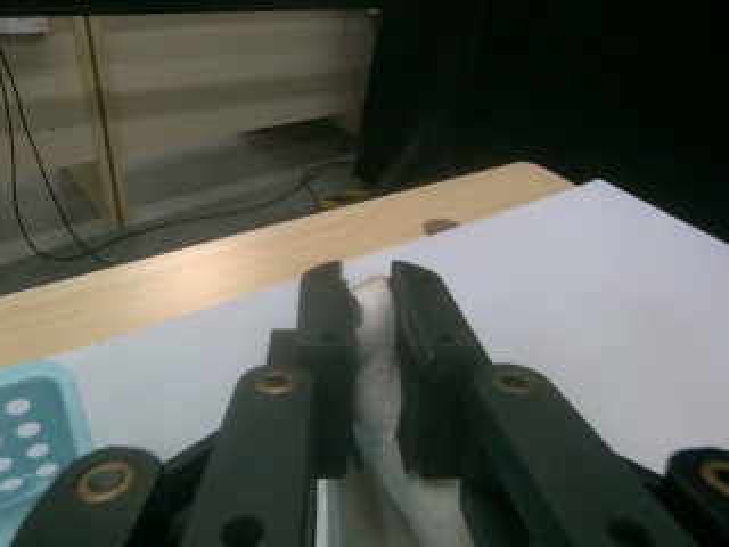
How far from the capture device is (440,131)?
151.1 centimetres

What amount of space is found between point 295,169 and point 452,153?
2.071 feet

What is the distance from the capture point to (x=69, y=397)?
187mm

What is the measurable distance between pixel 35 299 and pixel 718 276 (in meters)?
0.605

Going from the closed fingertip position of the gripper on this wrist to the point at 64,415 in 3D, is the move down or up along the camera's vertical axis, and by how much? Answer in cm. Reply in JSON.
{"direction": "down", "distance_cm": 4.9}

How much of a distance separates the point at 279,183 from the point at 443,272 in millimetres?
1459

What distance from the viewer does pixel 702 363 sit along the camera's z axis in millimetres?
398

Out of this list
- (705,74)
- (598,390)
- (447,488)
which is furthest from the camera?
(705,74)

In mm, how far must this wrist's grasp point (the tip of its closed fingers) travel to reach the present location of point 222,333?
245

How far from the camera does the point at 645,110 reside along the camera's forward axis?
3.550 ft

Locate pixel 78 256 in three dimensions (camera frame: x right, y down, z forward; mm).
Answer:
(-801, -48, 1314)

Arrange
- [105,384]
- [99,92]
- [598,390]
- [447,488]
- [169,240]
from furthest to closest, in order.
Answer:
[169,240]
[99,92]
[598,390]
[105,384]
[447,488]

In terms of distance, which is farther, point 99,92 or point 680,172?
point 99,92

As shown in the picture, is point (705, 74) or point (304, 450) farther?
point (705, 74)

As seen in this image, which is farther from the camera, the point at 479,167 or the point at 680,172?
the point at 479,167

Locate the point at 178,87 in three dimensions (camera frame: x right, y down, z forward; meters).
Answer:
(-0.520, -0.520, 1.338)

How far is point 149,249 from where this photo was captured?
1402mm

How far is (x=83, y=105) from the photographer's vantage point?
1.187m

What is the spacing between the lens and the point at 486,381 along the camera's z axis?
0.235 ft

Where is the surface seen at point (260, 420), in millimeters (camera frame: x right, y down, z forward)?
(-13, 19, 61)

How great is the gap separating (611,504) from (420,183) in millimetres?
1598

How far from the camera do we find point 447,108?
4.821 feet

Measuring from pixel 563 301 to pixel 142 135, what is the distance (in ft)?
4.216

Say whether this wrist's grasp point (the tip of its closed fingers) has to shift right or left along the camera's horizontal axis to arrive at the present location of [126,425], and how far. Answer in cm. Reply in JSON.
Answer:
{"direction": "left", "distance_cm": 13.5}

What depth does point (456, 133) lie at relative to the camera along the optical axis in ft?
5.004

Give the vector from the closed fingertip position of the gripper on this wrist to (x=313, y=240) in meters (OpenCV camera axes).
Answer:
(-0.050, -0.039, 0.362)

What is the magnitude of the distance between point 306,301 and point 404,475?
0.113 ft
